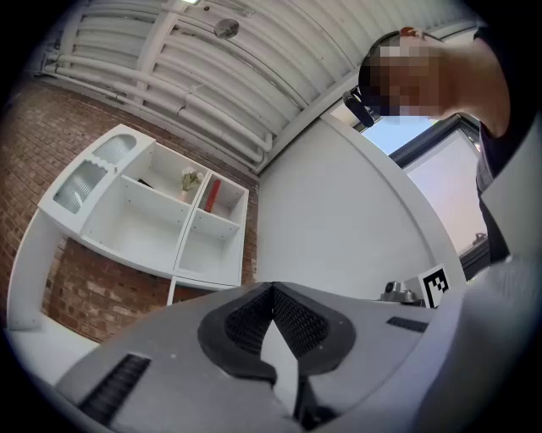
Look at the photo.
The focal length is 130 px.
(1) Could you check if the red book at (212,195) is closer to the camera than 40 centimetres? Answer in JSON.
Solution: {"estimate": false}
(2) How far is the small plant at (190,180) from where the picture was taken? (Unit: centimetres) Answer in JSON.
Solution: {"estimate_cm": 67.5}
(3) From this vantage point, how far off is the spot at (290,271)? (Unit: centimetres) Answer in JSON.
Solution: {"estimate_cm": 75.6}
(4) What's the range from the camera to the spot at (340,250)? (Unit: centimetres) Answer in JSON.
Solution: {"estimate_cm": 57.4}
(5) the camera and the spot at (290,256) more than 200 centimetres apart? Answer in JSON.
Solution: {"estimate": false}
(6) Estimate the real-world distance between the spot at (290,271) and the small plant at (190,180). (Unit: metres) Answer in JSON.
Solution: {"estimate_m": 0.823}
